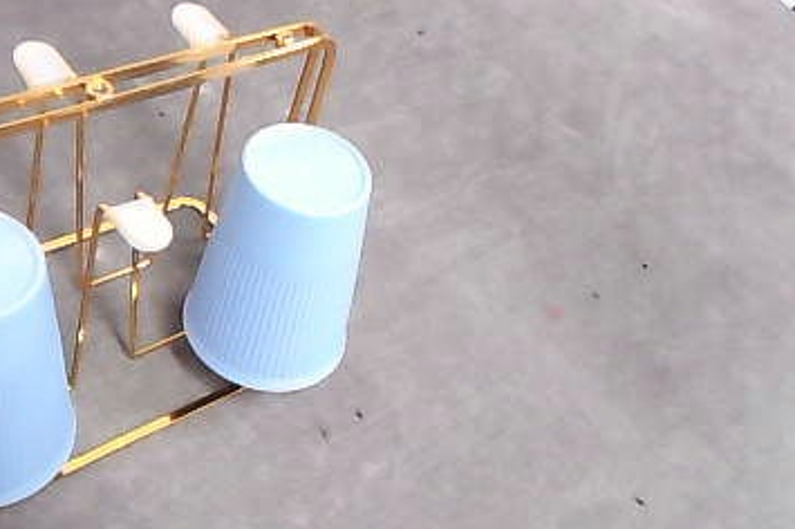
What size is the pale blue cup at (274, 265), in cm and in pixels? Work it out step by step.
Actual size ~ 12.7 cm
Edges: (254, 386), (298, 125)
Size in the image = sqrt((298 - 254)**2 + (386 - 125)**2) = 265 px
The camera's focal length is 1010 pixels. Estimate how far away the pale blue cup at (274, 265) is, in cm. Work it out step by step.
Distance from the camera = focal length * actual size / size in the image = 1010 * 12.7 / 265 = 48.4 cm
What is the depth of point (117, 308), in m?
0.553
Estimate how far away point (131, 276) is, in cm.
56.8
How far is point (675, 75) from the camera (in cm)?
80.9
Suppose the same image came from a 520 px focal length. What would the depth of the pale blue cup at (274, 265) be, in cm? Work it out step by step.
Distance from the camera = focal length * actual size / size in the image = 520 * 12.7 / 265 = 24.9 cm
